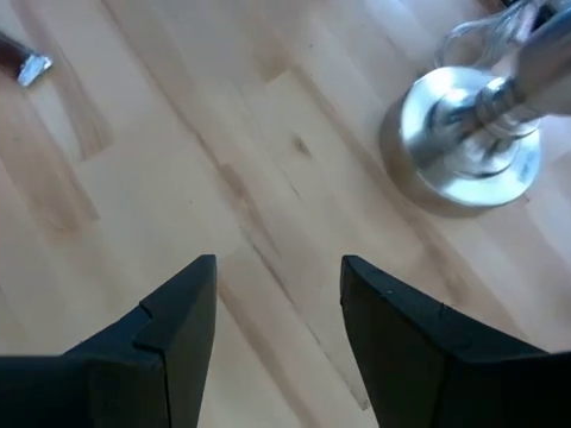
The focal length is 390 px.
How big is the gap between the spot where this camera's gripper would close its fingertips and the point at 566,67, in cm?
21.1

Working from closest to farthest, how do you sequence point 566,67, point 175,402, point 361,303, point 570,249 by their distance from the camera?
point 175,402, point 361,303, point 566,67, point 570,249

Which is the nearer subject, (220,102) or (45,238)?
(45,238)

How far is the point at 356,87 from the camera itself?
0.362 metres

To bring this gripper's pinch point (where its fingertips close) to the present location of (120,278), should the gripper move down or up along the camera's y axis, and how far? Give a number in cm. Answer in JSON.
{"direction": "down", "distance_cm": 3.1}

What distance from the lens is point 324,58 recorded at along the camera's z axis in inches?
14.34

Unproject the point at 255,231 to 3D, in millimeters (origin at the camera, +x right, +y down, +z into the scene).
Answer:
(-25, 14, 313)

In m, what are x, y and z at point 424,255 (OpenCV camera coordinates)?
(0.114, 0.034, 0.334)

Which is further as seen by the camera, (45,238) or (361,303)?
(45,238)

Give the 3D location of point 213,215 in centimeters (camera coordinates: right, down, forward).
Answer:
(-5.8, 0.1, 31.0)

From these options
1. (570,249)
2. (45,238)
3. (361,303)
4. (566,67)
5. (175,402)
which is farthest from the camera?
(570,249)

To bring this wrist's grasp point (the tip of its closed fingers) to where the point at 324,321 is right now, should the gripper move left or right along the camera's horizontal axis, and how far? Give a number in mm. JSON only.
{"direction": "right", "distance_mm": 29}

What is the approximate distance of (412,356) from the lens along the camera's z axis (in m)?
0.072

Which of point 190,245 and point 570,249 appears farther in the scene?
point 570,249

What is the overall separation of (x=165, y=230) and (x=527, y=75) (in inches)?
10.40

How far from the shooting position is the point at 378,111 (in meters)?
0.360

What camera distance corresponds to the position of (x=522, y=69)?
0.817ft

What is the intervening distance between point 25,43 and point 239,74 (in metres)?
0.189

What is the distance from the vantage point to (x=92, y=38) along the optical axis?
329 millimetres

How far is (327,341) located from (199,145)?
189 millimetres

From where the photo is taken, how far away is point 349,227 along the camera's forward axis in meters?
0.328

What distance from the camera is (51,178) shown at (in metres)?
0.294

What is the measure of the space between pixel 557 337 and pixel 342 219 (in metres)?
0.201

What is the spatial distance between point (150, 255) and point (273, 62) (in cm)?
20.3

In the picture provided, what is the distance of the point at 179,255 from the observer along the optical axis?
298 millimetres

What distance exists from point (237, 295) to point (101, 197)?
133mm

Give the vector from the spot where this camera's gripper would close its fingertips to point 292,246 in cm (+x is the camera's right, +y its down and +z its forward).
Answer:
(0.4, 0.8, 20.6)
